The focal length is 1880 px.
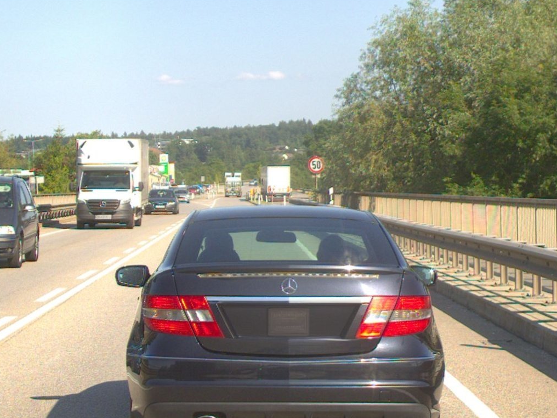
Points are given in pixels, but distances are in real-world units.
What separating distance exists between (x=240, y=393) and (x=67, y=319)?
1183 centimetres

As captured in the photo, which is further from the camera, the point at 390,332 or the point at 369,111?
the point at 369,111

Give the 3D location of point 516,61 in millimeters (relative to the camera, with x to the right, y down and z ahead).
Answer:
(7526, -4651, 59636)

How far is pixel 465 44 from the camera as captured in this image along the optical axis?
67057mm

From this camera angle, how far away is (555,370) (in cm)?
1534

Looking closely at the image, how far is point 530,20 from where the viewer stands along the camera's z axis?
65.2 metres

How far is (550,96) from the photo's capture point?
58.0 metres

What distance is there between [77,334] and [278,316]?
404 inches

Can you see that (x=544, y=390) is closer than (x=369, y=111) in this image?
Yes

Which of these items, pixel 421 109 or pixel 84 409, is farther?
pixel 421 109

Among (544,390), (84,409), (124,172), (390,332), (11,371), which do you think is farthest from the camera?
(124,172)

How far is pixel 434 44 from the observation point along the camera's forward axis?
67925 mm

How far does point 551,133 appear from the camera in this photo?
5756 cm

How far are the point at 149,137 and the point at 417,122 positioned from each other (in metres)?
9.79

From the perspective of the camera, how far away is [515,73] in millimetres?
59254

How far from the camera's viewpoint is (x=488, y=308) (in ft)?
73.1

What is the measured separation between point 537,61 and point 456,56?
3821 mm

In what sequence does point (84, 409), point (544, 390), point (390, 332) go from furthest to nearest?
point (544, 390) → point (84, 409) → point (390, 332)

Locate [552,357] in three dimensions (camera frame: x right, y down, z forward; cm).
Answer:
(239, 129, 1642)

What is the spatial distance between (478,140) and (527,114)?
2329 millimetres

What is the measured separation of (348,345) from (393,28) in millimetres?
60725

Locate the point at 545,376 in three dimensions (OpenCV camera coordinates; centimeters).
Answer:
(210, 131, 1480)

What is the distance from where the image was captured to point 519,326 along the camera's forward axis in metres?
19.6
